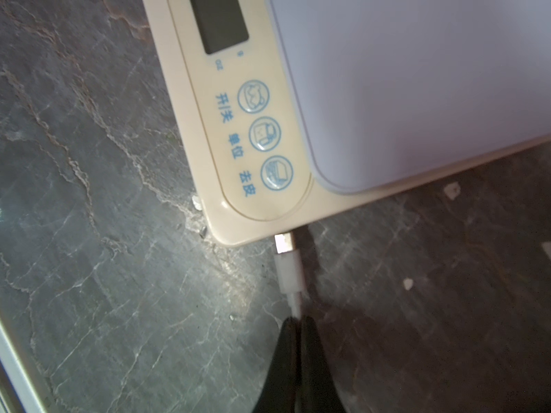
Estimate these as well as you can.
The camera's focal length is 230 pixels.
the electronic scale seen at (251, 150) distance to camera (mm): 91
pixel (369, 324) distance to camera (mm): 103
pixel (33, 365) distance to camera (mm): 127
pixel (280, 244) distance to camera (mm): 94
pixel (278, 138) distance to camera (mm): 90
pixel (360, 295) distance to camera (mm): 103
pixel (280, 244) ↔ the electronic scale seen at (251, 150) distance (mm): 36
